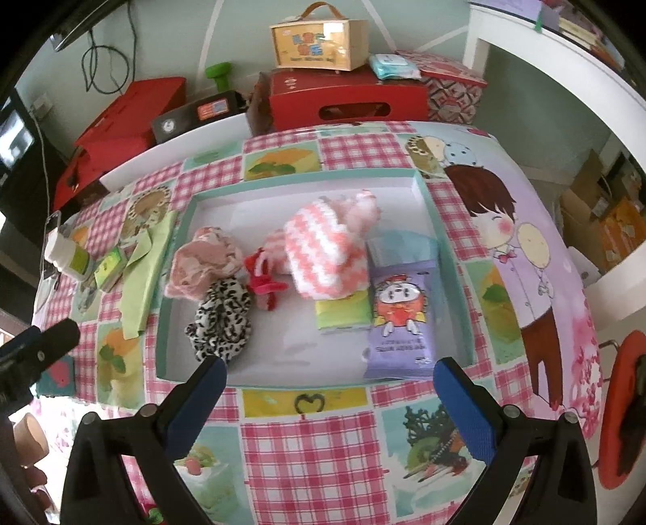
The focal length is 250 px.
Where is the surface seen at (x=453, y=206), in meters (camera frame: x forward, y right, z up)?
(0.274, 0.159, 0.099)

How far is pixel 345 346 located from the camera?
21.4 centimetres

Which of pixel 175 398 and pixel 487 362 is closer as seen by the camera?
pixel 175 398

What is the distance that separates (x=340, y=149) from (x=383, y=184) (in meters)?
0.100

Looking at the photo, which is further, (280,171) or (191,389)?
(280,171)

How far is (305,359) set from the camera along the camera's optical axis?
0.212 meters

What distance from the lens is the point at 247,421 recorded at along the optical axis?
194 millimetres

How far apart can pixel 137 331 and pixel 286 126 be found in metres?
0.435

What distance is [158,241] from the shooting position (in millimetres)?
284

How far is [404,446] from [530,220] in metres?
0.320

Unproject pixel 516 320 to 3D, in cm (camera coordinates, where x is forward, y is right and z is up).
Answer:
(20.4, 19.8, -3.8)

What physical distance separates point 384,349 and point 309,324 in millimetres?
73

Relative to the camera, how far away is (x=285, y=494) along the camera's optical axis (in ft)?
0.529

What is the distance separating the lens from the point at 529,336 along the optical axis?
0.194 m

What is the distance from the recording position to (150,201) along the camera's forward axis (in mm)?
328

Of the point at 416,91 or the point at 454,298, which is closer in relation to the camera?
the point at 454,298

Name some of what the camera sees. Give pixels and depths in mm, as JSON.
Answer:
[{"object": "leopard scrunchie", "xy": [222, 319], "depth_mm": 207}]

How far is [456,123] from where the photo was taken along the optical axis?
0.493 meters
